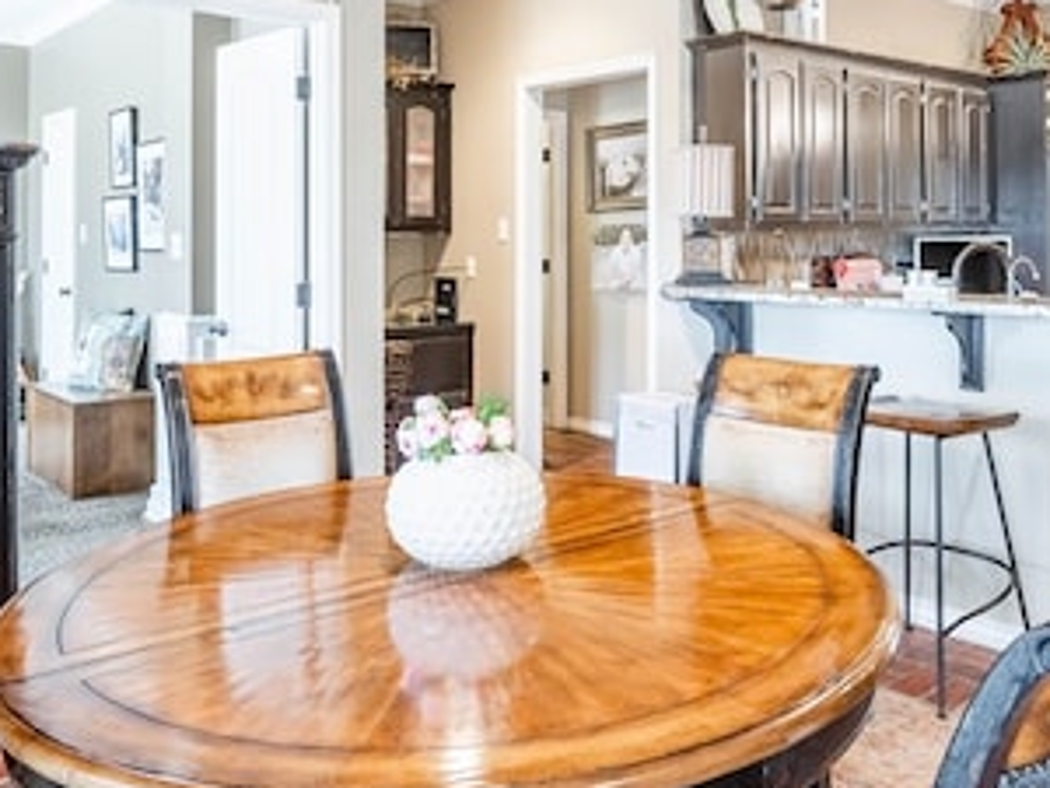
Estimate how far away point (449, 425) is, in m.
1.677
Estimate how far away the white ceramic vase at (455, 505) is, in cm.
162.5
